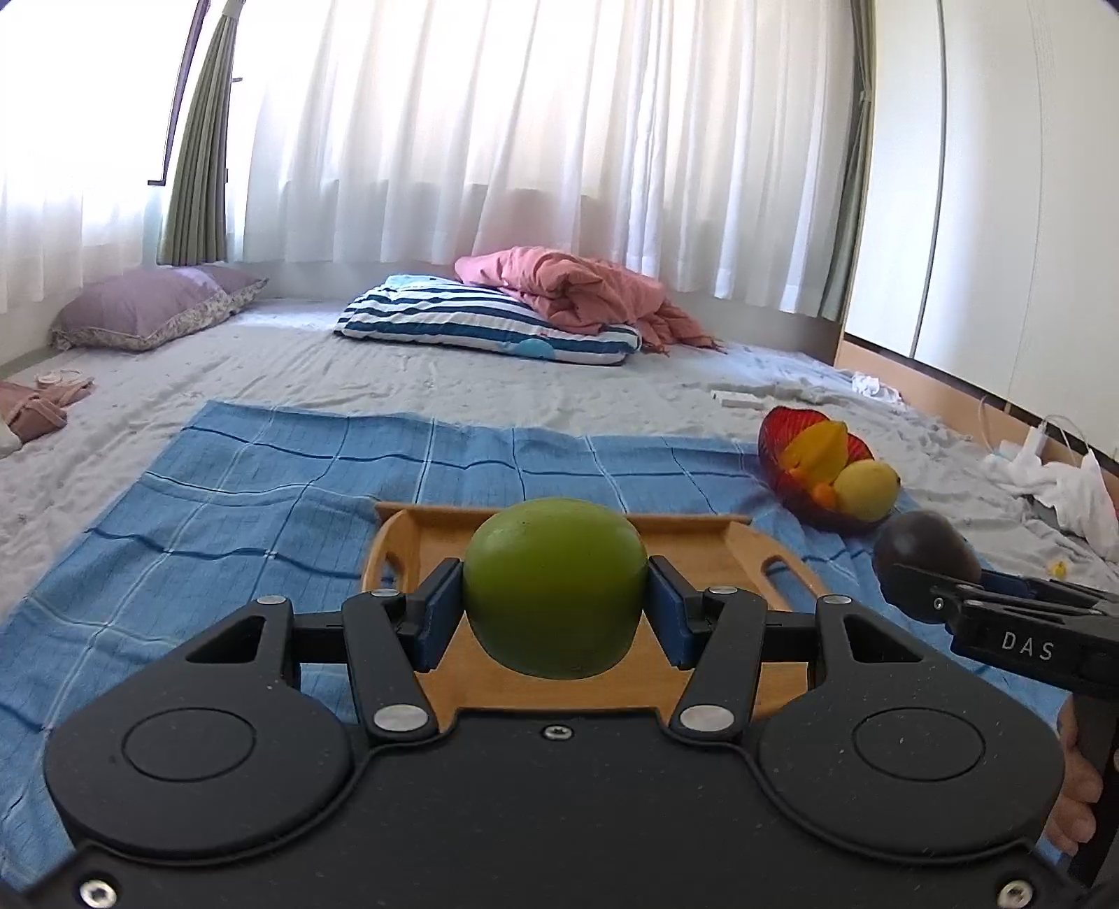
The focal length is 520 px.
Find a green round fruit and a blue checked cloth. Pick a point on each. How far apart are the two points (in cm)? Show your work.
Green round fruit: pixel (553, 587), depth ≈ 12.4 cm
Blue checked cloth: pixel (245, 489), depth ≈ 43.7 cm
Offset in the image plane ≈ 30.0 cm
Depth offset = 43.7 - 12.4 = 31.3 cm
Total distance = √(offset in the image plane² + depth offset²) = √(30.0² + 31.3²) = 43.4 cm
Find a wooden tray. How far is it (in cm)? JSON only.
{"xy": [699, 546], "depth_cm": 48.0}
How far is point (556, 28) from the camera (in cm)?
127.9
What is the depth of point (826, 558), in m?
0.490
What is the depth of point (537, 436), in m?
0.654
